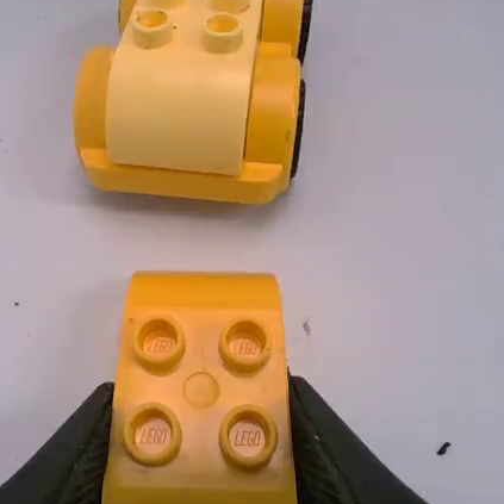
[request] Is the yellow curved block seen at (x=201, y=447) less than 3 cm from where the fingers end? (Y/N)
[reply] Y
